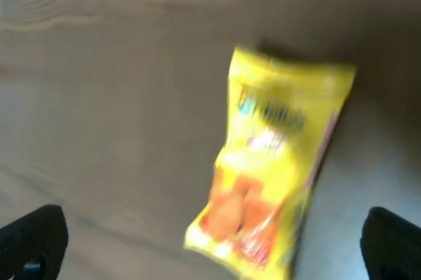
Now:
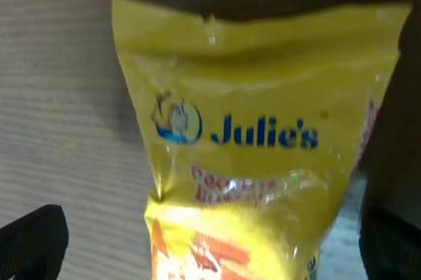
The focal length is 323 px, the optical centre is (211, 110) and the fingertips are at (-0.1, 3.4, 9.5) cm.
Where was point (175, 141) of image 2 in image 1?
[244, 113]
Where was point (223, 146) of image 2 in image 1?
[263, 118]
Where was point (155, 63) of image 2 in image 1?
[245, 75]
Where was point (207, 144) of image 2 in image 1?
[256, 116]
